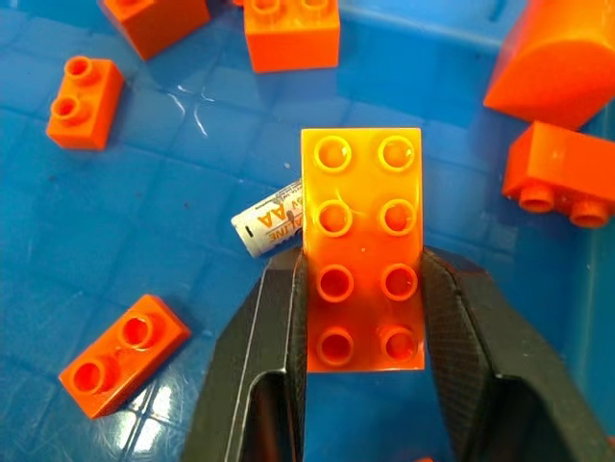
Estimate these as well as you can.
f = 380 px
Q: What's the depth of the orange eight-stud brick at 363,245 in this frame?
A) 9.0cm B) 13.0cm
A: A
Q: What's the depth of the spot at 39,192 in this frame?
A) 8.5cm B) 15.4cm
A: B
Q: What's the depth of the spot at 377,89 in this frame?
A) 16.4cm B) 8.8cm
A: A
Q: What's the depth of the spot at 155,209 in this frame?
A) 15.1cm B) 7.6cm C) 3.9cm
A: A
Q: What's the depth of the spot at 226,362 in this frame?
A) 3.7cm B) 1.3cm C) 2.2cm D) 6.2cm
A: D
